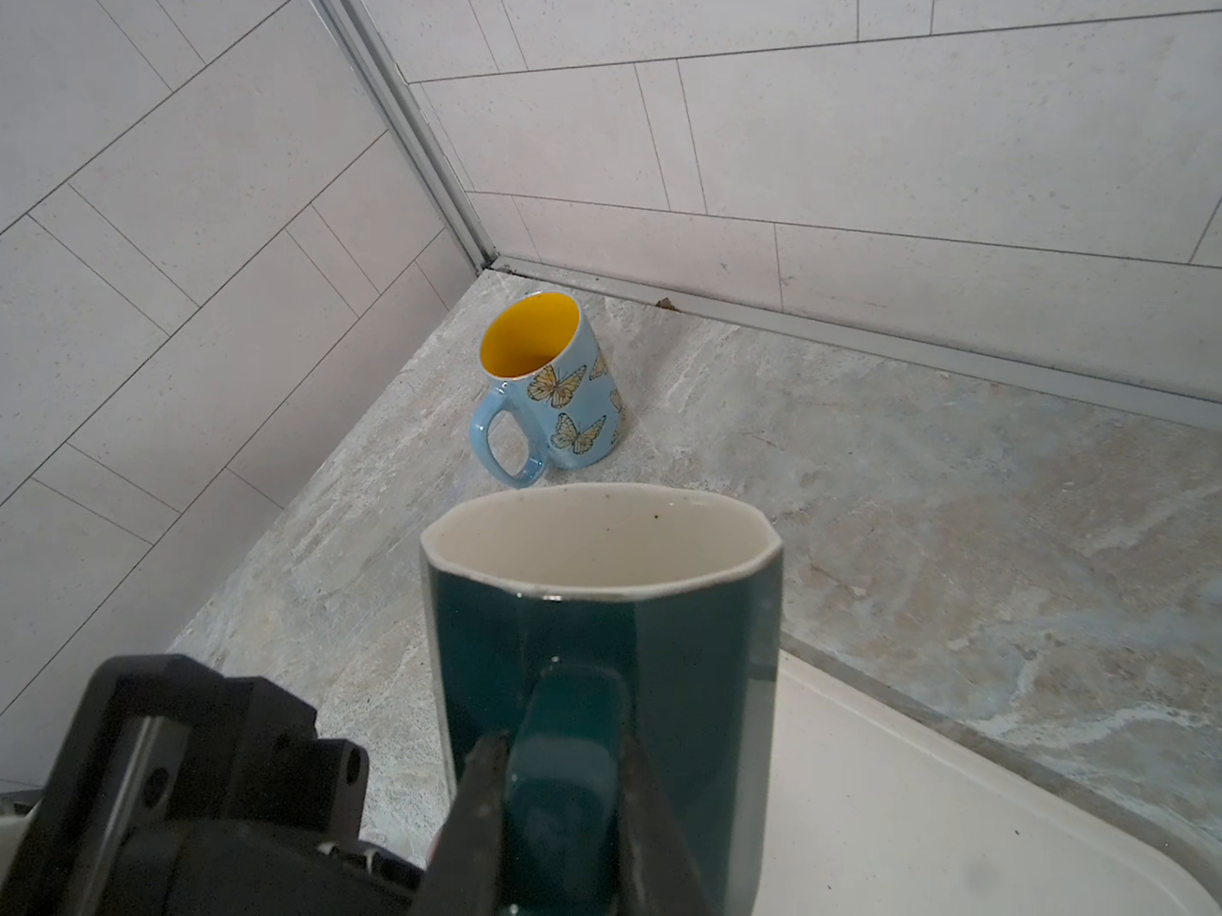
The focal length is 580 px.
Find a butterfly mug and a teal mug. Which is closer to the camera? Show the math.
Butterfly mug: pixel (554, 389), depth ≈ 41.4 cm
Teal mug: pixel (600, 594), depth ≈ 10.4 cm
Comparison: 10.4 < 41.4
Closer: teal mug
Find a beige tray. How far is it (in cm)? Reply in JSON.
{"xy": [905, 827], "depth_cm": 28.5}
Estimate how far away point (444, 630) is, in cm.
12.0
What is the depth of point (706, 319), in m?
0.528
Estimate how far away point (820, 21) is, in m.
0.338
